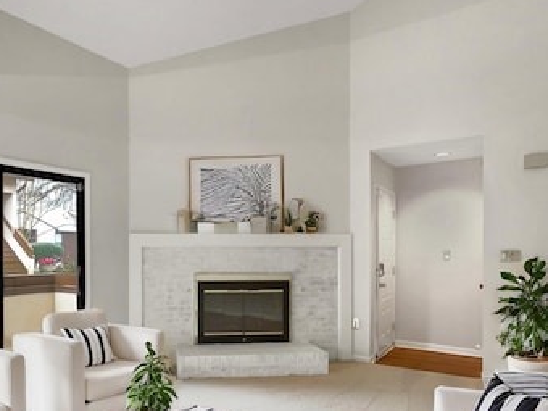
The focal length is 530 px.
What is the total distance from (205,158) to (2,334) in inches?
108

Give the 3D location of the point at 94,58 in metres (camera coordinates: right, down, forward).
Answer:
(-1.85, -1.50, 5.30)

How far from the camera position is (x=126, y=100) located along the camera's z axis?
5.73m

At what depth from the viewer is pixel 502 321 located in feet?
15.9

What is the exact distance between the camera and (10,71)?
4.34 meters

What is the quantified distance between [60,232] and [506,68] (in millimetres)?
4261

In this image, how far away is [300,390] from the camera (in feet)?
15.0

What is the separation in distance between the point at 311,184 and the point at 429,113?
4.32 ft

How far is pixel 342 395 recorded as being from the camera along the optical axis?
14.7ft

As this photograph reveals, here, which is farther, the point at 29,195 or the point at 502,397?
the point at 29,195

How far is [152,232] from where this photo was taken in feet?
18.4

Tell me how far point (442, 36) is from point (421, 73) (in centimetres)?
36

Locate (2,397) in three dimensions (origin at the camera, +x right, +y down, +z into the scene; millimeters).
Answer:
(-1506, 1067, 2721)

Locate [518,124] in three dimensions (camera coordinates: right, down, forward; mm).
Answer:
(2038, -677, 4999)

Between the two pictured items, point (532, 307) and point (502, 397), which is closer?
point (502, 397)

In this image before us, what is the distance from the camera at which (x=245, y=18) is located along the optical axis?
5.44 meters

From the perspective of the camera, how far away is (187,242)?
5579mm

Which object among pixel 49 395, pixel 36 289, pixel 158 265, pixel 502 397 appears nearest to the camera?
pixel 502 397

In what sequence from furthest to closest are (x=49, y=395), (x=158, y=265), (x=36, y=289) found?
(x=158, y=265) → (x=36, y=289) → (x=49, y=395)

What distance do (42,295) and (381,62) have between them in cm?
405

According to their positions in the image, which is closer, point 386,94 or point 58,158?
point 58,158

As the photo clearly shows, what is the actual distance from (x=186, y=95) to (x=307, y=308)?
8.65 ft

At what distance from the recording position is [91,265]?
16.7ft
